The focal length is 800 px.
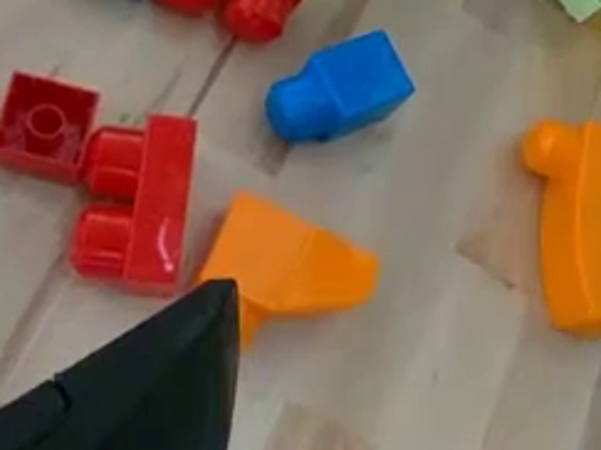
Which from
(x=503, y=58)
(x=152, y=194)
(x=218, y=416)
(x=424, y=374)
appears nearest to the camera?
(x=218, y=416)

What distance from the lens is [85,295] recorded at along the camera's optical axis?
309 millimetres

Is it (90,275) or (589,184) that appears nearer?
(90,275)

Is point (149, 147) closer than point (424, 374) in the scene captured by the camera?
Yes

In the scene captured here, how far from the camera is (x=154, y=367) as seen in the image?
0.08 meters

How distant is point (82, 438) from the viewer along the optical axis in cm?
6.6

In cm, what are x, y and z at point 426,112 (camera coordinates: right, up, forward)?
(6.1, 5.4, 37.8)

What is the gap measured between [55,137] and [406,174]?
15.4cm

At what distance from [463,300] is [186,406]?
0.942 feet

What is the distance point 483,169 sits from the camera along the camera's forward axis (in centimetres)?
38.0

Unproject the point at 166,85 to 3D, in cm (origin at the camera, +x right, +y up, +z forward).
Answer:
(-5.6, 5.9, 33.9)

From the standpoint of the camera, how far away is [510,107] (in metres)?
0.40

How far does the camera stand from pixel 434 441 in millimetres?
338

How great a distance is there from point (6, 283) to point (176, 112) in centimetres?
9.5

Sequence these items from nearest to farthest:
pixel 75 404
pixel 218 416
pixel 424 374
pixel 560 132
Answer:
pixel 75 404 → pixel 218 416 → pixel 424 374 → pixel 560 132

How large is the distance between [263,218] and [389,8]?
14.4 centimetres

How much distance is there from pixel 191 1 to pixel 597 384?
0.828 ft

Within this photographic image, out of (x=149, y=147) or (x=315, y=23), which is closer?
(x=149, y=147)

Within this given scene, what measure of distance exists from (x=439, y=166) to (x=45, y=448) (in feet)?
1.06

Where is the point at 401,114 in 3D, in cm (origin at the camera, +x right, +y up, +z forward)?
(4.8, 5.2, 37.3)

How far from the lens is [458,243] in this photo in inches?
14.40

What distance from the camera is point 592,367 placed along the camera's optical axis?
0.37 meters

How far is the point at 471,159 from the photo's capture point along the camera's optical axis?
1.246ft
